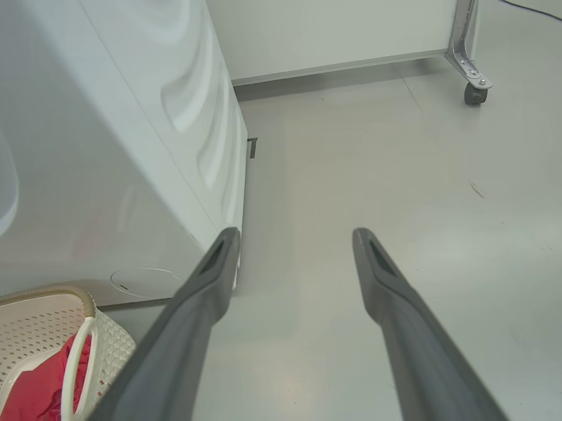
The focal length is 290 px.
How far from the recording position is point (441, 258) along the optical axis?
0.424 metres

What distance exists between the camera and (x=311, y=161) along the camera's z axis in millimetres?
618

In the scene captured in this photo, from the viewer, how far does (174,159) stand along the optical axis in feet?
0.953

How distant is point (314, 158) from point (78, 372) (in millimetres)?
527

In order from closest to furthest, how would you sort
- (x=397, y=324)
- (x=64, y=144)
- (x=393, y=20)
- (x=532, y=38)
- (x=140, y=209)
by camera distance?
(x=397, y=324) < (x=64, y=144) < (x=140, y=209) < (x=393, y=20) < (x=532, y=38)

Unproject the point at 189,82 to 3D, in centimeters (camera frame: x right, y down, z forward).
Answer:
(-11.7, -16.3, 37.4)

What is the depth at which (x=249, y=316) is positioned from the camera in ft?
1.371

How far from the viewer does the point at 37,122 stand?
0.655 feet

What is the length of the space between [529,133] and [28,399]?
3.031 ft

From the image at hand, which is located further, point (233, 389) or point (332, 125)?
point (332, 125)

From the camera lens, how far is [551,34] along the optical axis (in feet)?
2.651

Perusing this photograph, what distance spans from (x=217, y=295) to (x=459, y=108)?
2.456ft

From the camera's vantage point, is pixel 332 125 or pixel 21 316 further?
pixel 332 125

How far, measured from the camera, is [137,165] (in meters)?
0.234

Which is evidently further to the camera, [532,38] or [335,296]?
[532,38]

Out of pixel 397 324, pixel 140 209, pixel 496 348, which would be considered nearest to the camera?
pixel 397 324

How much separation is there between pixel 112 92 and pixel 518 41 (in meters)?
1.070

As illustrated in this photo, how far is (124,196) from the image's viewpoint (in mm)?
258

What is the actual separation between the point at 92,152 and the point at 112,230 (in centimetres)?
9.9

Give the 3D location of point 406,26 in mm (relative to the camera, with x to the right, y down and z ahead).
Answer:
(283, -418, 665)

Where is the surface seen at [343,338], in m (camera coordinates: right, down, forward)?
(0.083, 0.173, 0.373)

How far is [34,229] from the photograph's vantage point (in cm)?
28.2

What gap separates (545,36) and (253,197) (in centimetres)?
96.3
